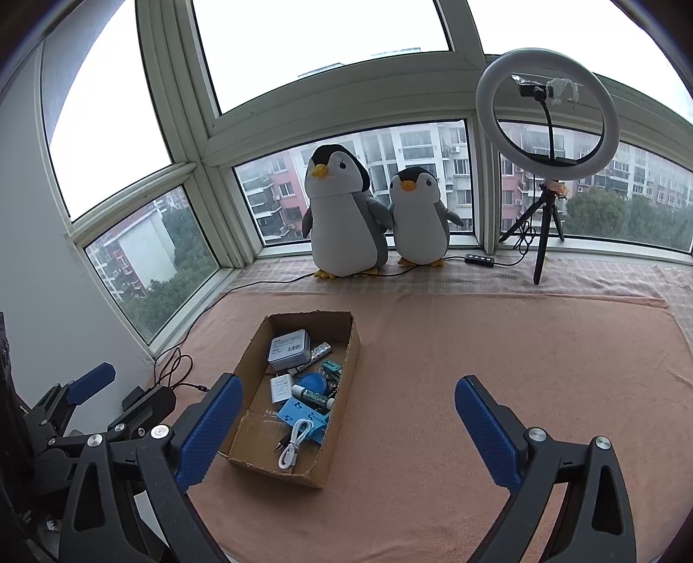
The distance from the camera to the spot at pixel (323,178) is 49.1 cm.
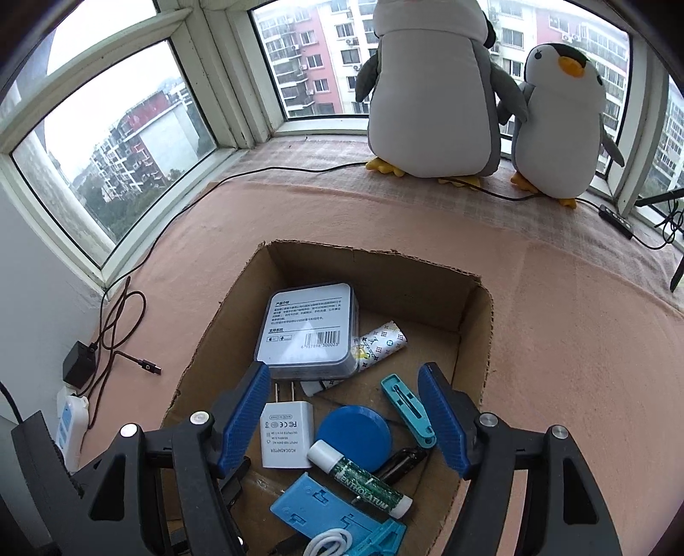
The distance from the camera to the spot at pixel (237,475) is 14.9 cm.
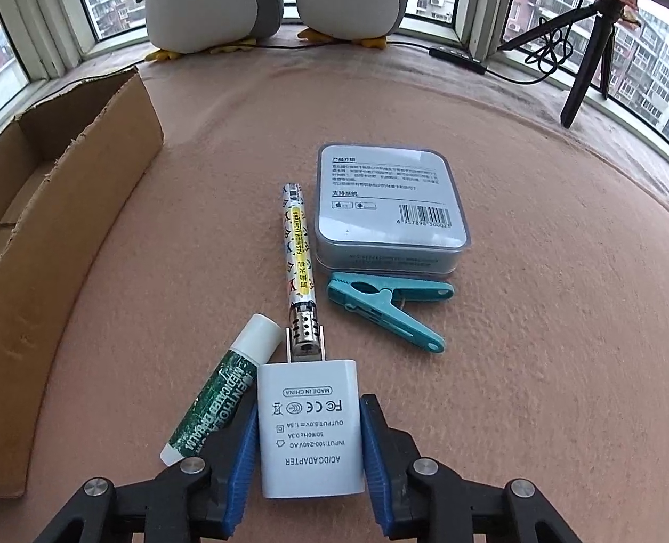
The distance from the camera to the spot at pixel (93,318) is 13.6 cm.
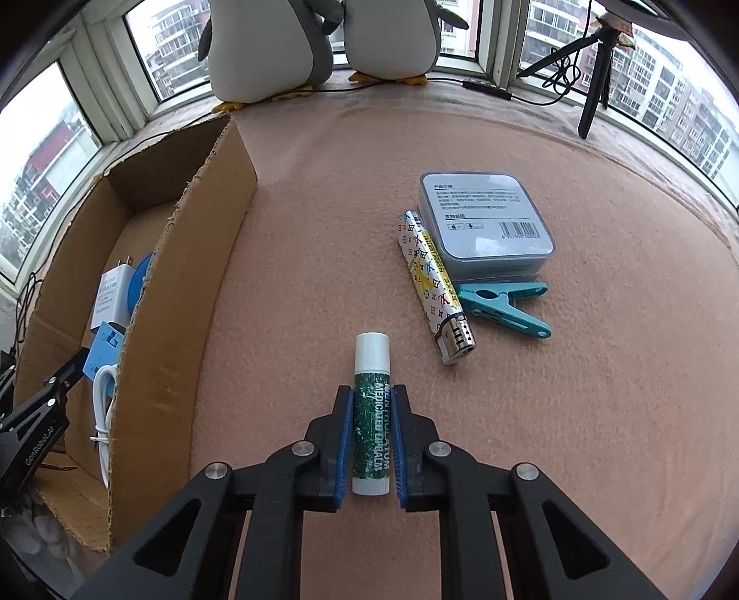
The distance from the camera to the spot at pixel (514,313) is 12.9 cm.
